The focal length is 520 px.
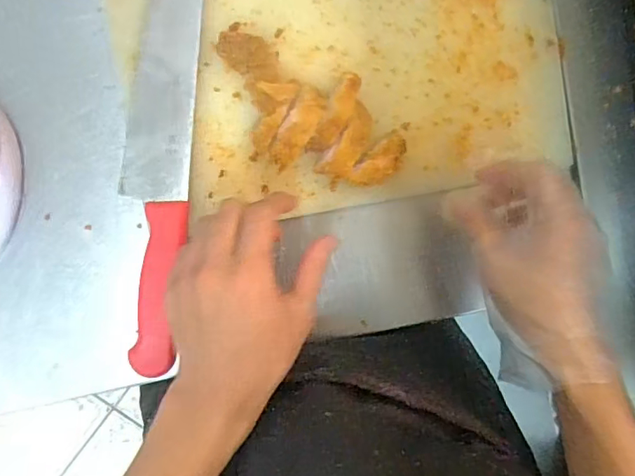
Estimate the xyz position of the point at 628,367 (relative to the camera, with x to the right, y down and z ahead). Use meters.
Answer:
(0.277, 0.115, 0.464)

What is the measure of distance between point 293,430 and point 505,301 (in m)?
0.159

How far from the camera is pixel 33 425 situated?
1.307m

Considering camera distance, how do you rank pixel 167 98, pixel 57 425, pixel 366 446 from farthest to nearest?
pixel 57 425 > pixel 167 98 > pixel 366 446

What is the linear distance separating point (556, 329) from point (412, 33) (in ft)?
0.814

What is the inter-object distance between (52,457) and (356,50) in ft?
4.418

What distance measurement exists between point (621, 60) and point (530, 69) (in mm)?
84

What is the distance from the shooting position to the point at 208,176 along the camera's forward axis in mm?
401

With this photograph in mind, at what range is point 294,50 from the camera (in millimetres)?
401

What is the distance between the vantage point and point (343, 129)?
1.269ft

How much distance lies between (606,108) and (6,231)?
500 mm

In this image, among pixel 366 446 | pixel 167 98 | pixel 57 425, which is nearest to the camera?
pixel 366 446

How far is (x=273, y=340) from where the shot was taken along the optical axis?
30.7 cm

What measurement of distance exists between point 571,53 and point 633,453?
0.312 meters

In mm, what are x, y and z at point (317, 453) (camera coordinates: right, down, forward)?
(0, 126, 302)

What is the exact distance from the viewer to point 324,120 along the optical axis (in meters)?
0.383

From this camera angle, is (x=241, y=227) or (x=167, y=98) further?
(x=167, y=98)

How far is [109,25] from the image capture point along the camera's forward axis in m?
0.387

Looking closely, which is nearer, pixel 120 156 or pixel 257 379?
pixel 257 379

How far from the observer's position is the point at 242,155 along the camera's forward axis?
1.321ft

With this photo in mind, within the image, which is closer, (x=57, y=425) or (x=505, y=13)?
(x=505, y=13)

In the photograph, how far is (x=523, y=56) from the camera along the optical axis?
1.373 ft

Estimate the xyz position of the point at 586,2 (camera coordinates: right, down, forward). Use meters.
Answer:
(0.220, -0.193, 0.427)
